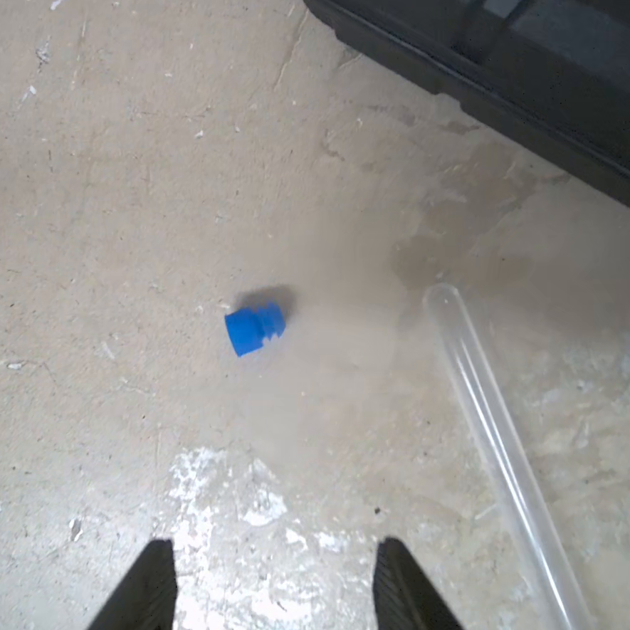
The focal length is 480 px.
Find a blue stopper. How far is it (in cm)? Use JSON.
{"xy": [257, 322], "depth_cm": 17.7}
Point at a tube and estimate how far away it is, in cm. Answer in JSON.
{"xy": [466, 358], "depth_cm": 17.6}
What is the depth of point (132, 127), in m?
0.199
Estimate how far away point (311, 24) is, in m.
0.186
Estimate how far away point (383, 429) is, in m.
0.182
